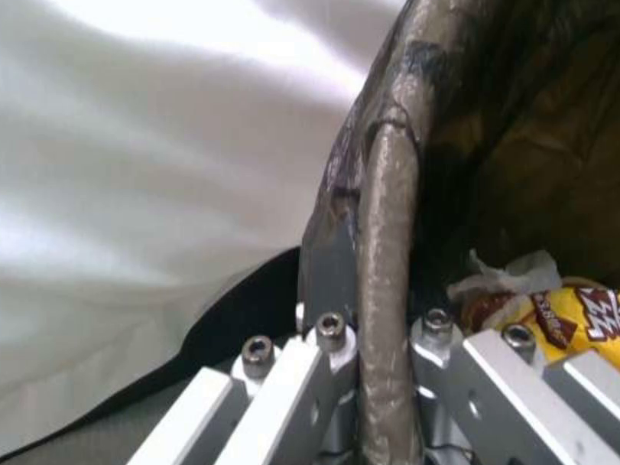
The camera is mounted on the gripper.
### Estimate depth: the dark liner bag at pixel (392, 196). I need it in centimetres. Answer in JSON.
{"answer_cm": 9.9}

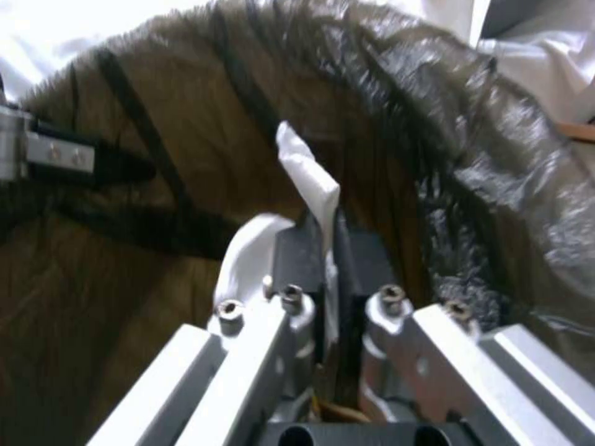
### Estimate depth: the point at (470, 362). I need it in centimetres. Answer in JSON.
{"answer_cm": 6.4}

